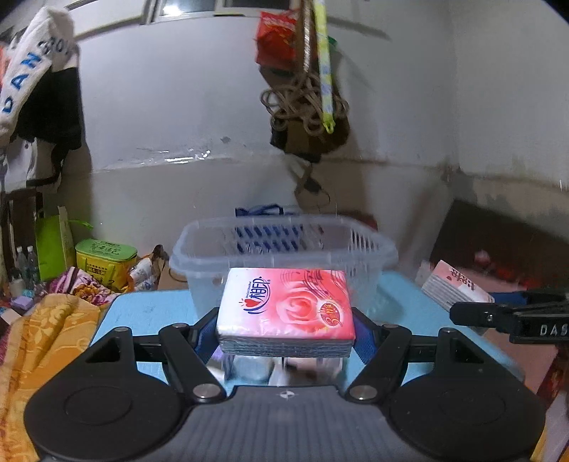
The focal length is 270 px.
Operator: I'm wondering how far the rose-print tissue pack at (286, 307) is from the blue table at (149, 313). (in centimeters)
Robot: About 34.4 centimeters apart.
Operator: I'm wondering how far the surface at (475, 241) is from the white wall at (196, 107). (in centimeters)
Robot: About 137.7 centimeters apart.
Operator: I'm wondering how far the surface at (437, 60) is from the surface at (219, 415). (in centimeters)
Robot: About 166.2 centimeters apart.
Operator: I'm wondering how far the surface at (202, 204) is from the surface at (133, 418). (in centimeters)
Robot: About 108.5 centimeters apart.
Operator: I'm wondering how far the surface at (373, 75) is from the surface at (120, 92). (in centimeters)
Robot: About 113.4 centimeters apart.
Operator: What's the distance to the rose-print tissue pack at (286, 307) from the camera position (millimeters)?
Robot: 130 millimeters or so.
